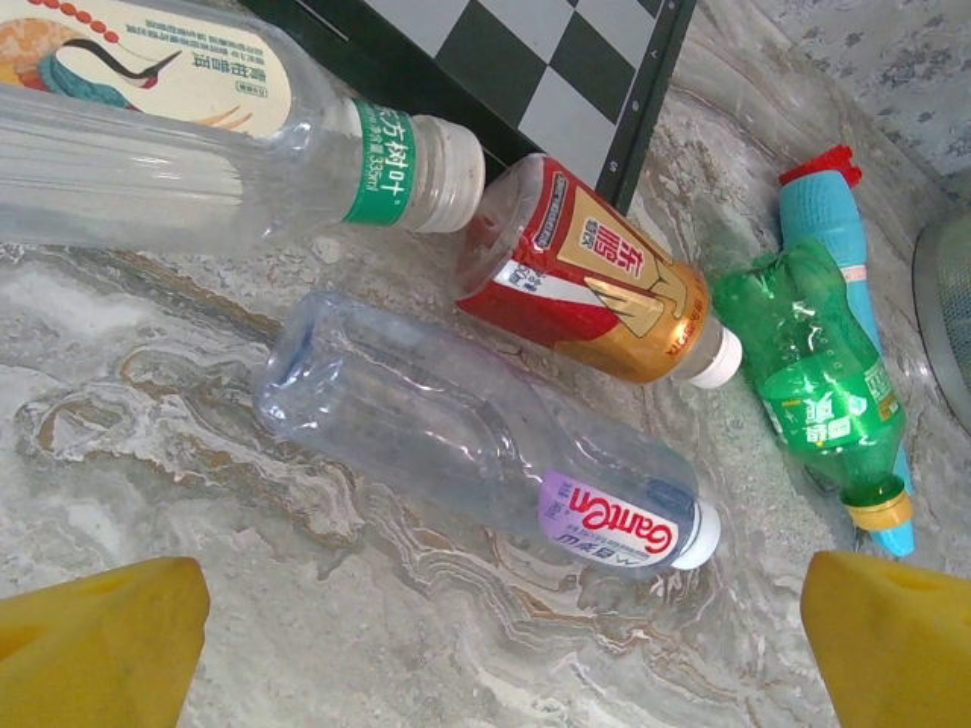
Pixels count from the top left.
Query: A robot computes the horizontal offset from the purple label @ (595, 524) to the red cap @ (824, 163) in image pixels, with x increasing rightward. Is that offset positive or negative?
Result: Positive.
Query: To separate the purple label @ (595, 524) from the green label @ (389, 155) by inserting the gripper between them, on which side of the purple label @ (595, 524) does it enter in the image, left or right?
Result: Left.
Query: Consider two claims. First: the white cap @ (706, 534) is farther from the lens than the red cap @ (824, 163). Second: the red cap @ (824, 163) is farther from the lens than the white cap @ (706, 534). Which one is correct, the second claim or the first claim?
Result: The second claim.
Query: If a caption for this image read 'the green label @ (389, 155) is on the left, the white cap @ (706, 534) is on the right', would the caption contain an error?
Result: No.
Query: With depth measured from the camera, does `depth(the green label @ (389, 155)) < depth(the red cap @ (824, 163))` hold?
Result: Yes.
